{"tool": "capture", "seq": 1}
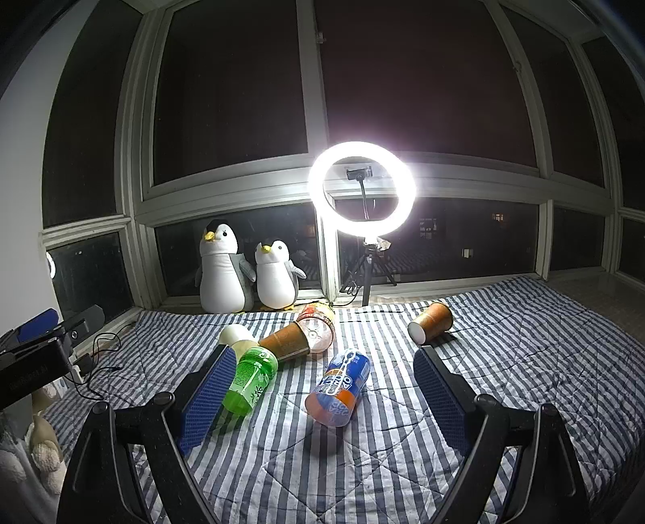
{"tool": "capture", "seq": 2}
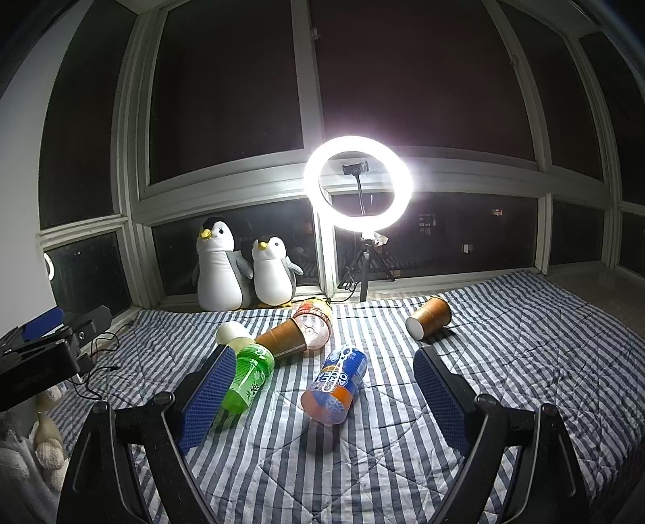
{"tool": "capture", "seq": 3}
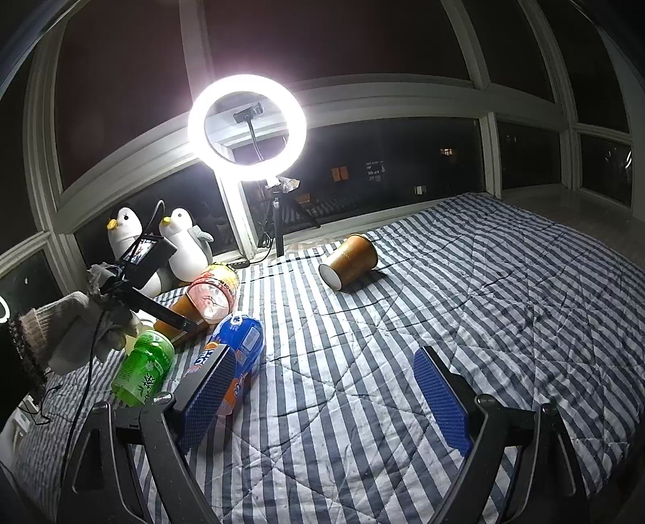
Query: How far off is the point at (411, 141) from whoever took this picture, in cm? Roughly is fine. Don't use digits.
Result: sixty-seven centimetres
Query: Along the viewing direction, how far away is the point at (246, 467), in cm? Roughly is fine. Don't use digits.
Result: eighteen centimetres
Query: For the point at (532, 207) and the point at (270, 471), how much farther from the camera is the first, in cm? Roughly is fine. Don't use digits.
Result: fifty-one centimetres
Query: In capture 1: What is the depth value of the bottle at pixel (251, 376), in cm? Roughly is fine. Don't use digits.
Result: thirty-six centimetres
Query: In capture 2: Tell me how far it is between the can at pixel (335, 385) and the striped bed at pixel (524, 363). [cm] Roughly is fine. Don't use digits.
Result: thirty-six centimetres
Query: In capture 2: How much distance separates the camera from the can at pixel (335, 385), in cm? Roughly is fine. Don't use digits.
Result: thirty-one centimetres
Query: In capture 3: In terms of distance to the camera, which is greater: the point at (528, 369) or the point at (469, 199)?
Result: the point at (469, 199)
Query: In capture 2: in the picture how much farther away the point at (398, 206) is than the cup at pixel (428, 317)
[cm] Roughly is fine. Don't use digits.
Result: ten centimetres
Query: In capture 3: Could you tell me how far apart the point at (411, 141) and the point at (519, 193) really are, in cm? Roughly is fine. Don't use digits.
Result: fifty-four centimetres
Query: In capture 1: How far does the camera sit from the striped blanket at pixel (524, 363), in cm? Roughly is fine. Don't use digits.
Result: thirty-five centimetres
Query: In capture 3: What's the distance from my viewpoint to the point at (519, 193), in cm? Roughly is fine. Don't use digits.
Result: seventy-five centimetres
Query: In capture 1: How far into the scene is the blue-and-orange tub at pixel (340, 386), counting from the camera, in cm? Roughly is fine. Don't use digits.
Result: thirty-two centimetres
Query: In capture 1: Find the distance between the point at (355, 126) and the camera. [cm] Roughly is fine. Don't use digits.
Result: sixty-seven centimetres
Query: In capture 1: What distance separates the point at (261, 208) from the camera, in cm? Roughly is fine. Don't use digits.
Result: seventy-eight centimetres
